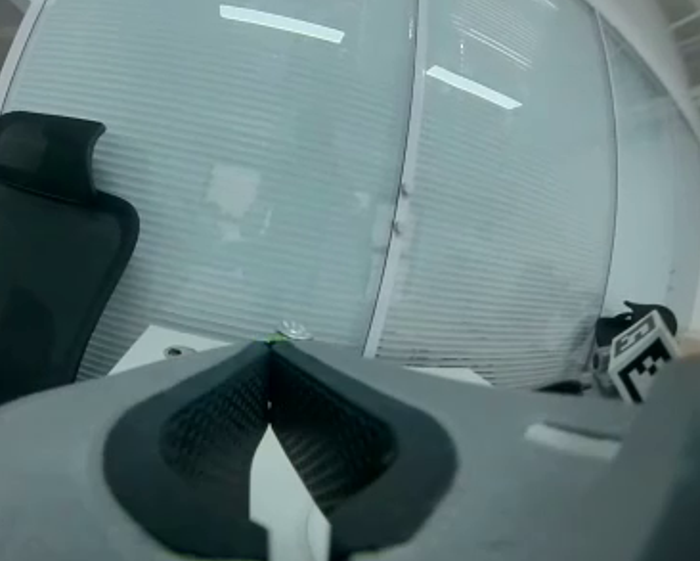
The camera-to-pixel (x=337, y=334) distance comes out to 73.5 centimetres.
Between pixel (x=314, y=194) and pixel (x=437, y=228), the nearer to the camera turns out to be pixel (x=314, y=194).
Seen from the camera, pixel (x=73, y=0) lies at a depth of 28.5 centimetres.
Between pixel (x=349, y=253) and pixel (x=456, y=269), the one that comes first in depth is pixel (x=349, y=253).
